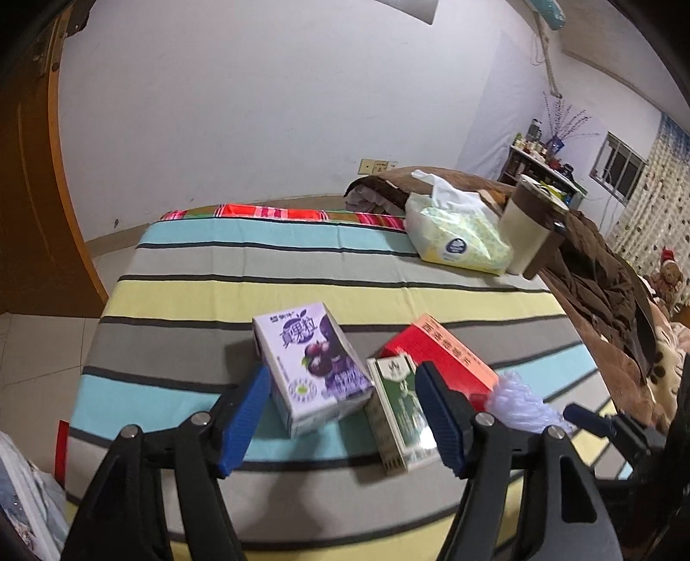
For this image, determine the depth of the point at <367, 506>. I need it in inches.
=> I'd say 4.6 in.
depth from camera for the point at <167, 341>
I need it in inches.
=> That's 6.4 in.
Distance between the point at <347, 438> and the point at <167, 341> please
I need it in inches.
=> Estimated: 5.6 in.
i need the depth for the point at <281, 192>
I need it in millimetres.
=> Estimated at 1161 mm.
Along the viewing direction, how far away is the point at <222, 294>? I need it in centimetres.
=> The camera is 20.4 cm from the point at <222, 294>.
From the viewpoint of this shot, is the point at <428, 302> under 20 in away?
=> Yes.
